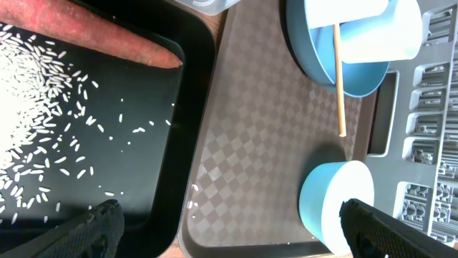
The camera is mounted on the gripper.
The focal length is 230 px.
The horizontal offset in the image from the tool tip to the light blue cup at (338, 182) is 128 millimetres to the right.
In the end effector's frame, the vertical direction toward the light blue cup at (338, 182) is down.
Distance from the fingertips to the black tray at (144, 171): 122 millimetres.
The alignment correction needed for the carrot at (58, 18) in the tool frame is 105 millimetres to the left and 71 millimetres up.
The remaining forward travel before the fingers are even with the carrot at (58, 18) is 86 millimetres.
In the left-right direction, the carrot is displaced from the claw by 105 millimetres to the left.
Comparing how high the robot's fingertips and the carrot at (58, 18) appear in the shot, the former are lower.
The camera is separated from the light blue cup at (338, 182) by 275 millimetres.
